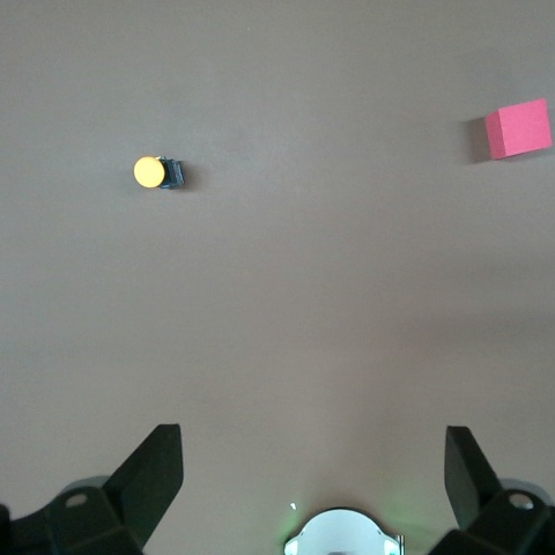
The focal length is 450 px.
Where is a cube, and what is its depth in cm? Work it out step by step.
Position in the image: (518, 127)
Endpoints: (489, 135), (548, 122)
Size in pixels = sqrt((548 - 489)^2 + (135 - 122)^2) = 60 px
Real size ≈ 7.4 cm
Depth = focal length * real size / size in pixels = 450 * 7.4 / 60 = 55.5 cm
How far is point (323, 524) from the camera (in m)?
0.715
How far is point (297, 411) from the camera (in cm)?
70.4
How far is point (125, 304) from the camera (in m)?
0.679
